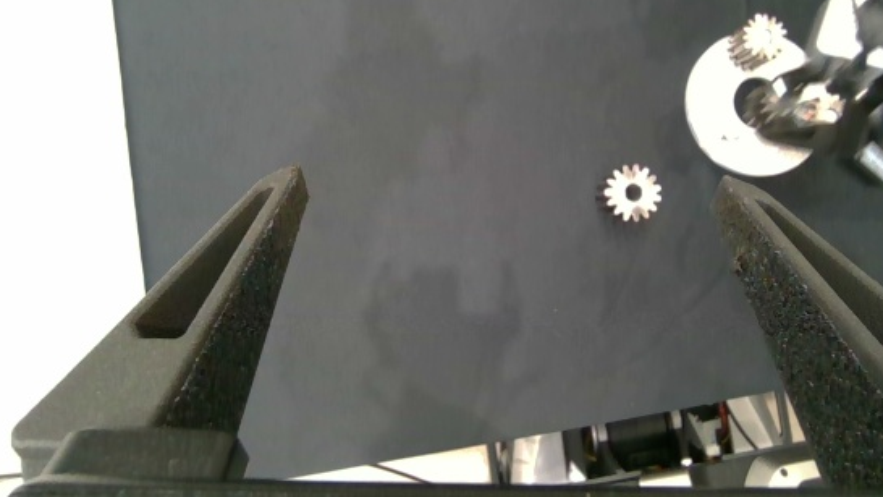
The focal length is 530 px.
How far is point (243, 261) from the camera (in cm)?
9.1
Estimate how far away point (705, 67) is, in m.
0.505
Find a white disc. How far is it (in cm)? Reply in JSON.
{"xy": [756, 157], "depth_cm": 49.9}
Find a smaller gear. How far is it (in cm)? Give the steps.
Pixel: (631, 191)
Endpoints: (604, 193), (659, 193)
Size in the image = 659 - 604 = 55 px
Actual size: about 4.9 cm
Distance from the camera = focal length * actual size / size in the image = 530 * 4.9 / 55 = 47.2 cm
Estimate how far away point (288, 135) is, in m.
0.475
